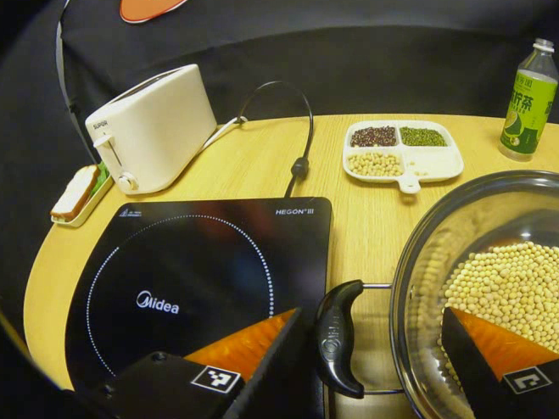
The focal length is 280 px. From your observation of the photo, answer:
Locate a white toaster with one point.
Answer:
[150,125]

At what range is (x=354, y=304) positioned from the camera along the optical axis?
0.193 metres

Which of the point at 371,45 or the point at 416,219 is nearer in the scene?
the point at 416,219

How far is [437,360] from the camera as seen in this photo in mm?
122

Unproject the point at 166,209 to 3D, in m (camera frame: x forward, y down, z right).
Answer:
(0.270, 0.001, -0.121)

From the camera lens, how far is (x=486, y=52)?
0.340m

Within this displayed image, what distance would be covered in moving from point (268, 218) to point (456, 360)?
0.584 ft

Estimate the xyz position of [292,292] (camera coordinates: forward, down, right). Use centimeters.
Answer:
(16.8, 6.0, 0.5)

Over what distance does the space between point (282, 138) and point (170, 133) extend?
18.3 centimetres

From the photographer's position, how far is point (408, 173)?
0.272 meters

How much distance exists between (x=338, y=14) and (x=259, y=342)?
0.565m

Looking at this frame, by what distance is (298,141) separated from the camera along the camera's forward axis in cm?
41.4

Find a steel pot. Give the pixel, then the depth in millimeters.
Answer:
(451,231), 160 millimeters

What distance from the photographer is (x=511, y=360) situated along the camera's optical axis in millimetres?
59

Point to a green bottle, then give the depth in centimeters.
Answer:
(529, 104), 19.7 centimeters

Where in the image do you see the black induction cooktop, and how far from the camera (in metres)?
[180,282], 0.194 metres

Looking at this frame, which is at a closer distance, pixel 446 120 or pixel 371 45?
pixel 446 120

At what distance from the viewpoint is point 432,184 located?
26.8cm

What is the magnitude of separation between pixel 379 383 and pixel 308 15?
615 millimetres

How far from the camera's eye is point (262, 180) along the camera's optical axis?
0.352 metres

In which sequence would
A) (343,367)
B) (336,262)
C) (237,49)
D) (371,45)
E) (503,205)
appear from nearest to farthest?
(343,367) → (503,205) → (336,262) → (371,45) → (237,49)
